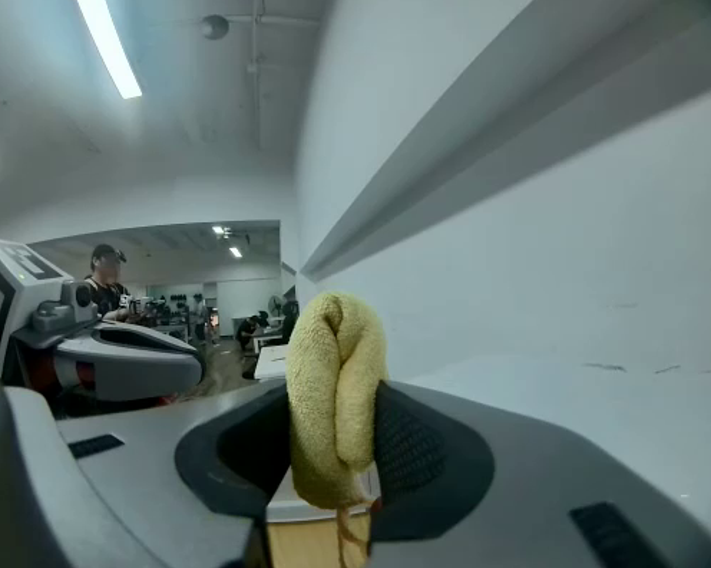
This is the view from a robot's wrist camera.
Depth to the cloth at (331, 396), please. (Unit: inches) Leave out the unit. 3.6
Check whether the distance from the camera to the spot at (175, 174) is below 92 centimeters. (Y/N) N
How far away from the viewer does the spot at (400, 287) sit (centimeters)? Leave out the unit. 83.6
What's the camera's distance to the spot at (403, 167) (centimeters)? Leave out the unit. 55.9
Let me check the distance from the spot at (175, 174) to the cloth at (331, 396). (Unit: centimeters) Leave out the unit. 314.1
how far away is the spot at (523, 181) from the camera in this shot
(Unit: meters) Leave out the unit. 0.357
